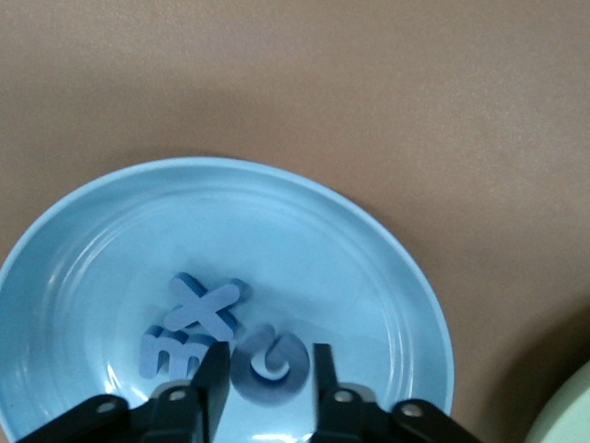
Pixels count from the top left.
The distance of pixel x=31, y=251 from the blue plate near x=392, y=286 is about 145 mm.
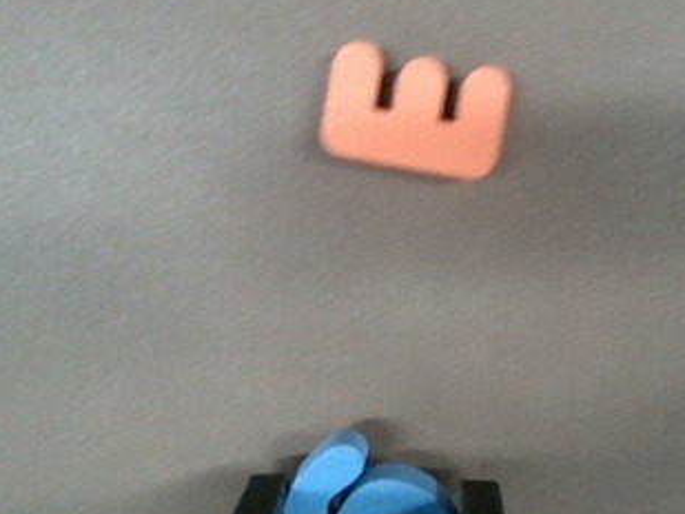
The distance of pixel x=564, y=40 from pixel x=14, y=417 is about 128 mm.
